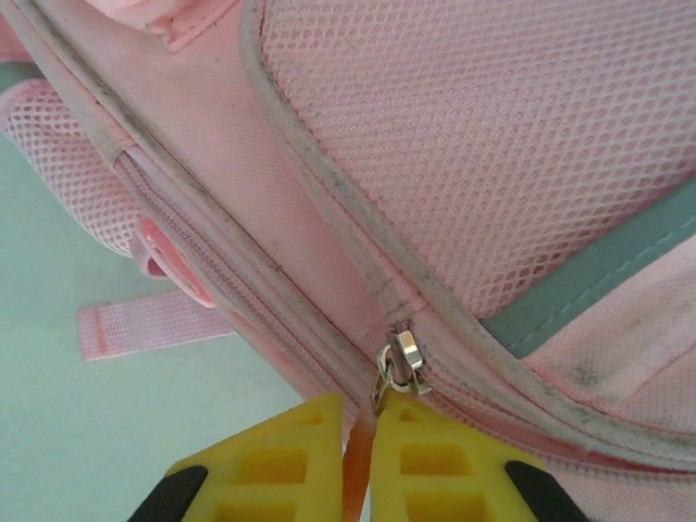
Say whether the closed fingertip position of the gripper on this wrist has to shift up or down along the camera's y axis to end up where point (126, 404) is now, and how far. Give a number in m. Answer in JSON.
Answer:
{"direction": "down", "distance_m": 0.037}

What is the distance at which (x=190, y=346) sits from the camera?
0.684ft

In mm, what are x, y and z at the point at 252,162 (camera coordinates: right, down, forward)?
(-27, -27, 121)

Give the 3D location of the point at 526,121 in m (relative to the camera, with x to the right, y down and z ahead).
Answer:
(0.040, -0.031, 0.095)

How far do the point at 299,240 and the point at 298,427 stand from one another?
5.3cm

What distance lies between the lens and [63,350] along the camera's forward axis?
0.21 meters

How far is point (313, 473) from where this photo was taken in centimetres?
6.2

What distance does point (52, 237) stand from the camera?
0.710 ft

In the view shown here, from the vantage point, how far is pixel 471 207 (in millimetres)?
97

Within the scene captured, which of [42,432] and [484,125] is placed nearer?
[484,125]

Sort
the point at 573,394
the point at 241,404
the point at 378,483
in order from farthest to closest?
the point at 241,404 > the point at 573,394 > the point at 378,483

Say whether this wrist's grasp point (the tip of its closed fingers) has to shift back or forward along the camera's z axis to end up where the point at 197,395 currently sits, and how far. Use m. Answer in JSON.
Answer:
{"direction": "forward", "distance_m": 0.113}

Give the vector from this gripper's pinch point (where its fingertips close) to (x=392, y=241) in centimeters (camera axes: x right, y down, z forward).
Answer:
(0.8, -3.9, 0.5)

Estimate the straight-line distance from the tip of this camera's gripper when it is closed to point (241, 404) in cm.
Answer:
12.8

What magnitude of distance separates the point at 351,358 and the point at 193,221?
0.202 feet

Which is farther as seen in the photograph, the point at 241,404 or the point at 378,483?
the point at 241,404

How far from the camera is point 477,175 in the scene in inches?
3.81

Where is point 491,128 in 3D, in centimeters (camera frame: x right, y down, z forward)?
(3.2, -2.9, 9.7)

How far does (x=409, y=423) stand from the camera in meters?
0.08

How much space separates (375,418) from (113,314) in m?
0.18

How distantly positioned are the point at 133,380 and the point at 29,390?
5.4cm

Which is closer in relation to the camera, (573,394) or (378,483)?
(378,483)

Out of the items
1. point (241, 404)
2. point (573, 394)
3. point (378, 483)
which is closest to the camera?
point (378, 483)

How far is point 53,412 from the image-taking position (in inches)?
8.30

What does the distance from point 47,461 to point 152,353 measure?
75 millimetres

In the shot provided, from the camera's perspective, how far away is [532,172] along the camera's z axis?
0.09m

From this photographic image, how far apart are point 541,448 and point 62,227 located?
9.19 inches
